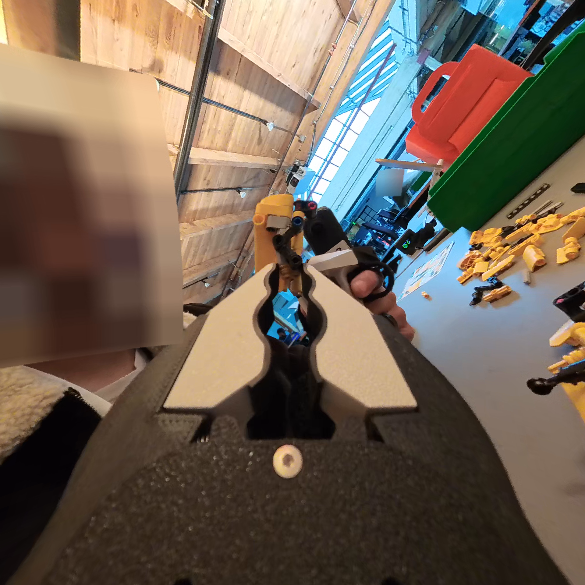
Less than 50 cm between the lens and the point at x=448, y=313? yes
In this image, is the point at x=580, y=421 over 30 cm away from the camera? no
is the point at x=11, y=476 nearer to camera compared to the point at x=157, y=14 yes
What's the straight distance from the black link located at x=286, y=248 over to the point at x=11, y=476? 25.0 cm
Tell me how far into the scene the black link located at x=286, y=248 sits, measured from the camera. 14.9 cm
